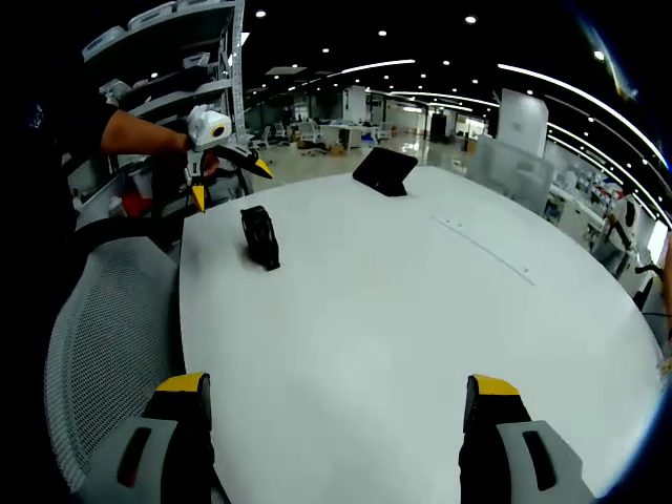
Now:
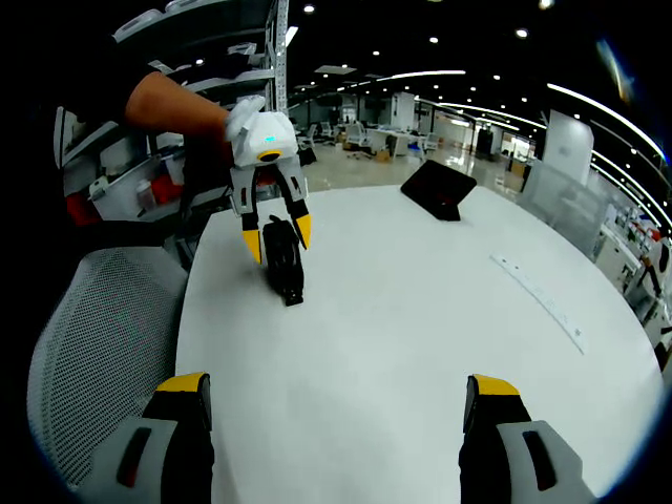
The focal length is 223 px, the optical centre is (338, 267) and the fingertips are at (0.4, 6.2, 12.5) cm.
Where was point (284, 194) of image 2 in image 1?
[246, 192]
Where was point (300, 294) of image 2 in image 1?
[277, 261]
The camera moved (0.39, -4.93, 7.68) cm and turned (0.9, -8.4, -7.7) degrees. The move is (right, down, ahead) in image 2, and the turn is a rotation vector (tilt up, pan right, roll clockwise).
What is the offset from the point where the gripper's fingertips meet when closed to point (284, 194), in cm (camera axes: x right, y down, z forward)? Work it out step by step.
Match in image 1: (246, 192)
Lens distortion: too large to triangulate
Depth ~ 28.6 cm
Right of the camera ~ -7.4 cm
Down from the camera ~ -9.9 cm
From the fingertips = (right, down, depth) - fingertips = (-7.4, -9.9, 28.6) - (0.4, 6.2, 12.5) = (-7.8, -16.1, 16.1) cm
If I closed now, would that point be between the fingertips? no
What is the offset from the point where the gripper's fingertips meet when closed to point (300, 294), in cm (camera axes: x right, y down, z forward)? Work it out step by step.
Match in image 1: (277, 261)
Lens distortion: small
Without the rotation = (277, 261) rotated by (-0.9, 8.4, 7.7) degrees = (312, 259)
Shift in y = 259 - 294 = -35 px
Pixels from centre = 259 - 267 = -8 px
Depth = (focal length * move down - pixels from centre * move ahead) / shift = (223 * (-4.93) - (-8) * 7.68) / (-35) = (-1099.39 - (-61.44)) / (-35) = -1037.95 / (-35) = 29.7 cm
Right of the camera = (x - centre x) * depth / focal length = (300 - 338) * 29.7 / 223 = -5.1 cm
Down from the camera = (y - centre y) * depth / focal length = (294 - 267) * 29.7 / 223 = 3.6 cm
From the fingertips = (right, down, depth) - fingertips = (-5.1, 3.6, 29.7) - (0.4, 6.2, 12.5) = (-5.5, -2.6, 17.2) cm
If I closed now, would that point be between the fingertips? no
